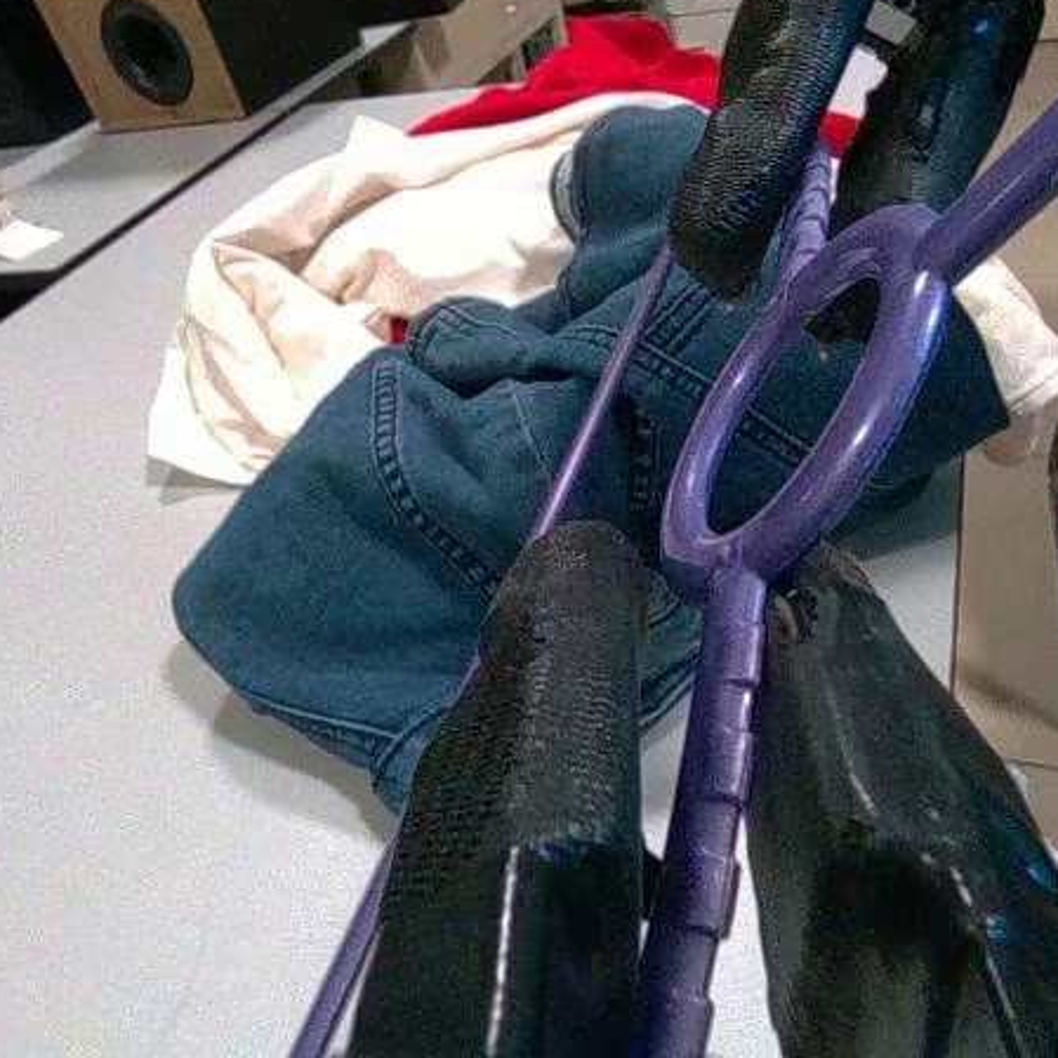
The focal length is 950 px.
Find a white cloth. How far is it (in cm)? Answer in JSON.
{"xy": [399, 222], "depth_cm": 51.3}
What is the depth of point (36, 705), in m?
0.39
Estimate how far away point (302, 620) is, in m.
0.34
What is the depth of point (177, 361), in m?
0.51
